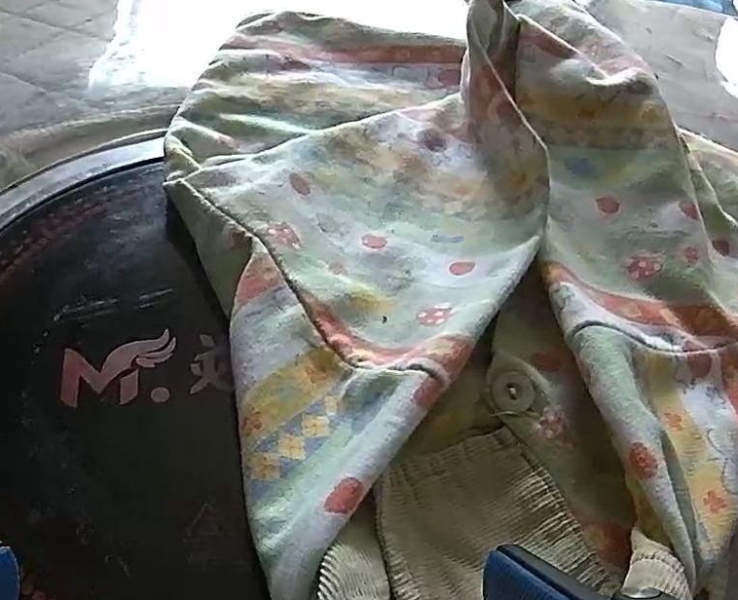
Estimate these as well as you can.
**Compute the depth of the button seen at <512, 384> in camera coordinates.**
211 millimetres

**The surface at <530, 324> is it farther from camera than the surface at <9, 141>? (Y/N)**
N

**What's the depth to the garment seen at <491, 294>?**
221 millimetres

**How far off is the surface at <265, 596> from whoever took this picture?**
171 millimetres

**Determine whether the dark round hotplate seen at <53, 392> is positioned farther from the camera than the surface at <224, 257>. (Y/N)**
N

**I'm wondering how far the dark round hotplate seen at <53, 392> is from the button seen at <512, 384>.**
138 millimetres

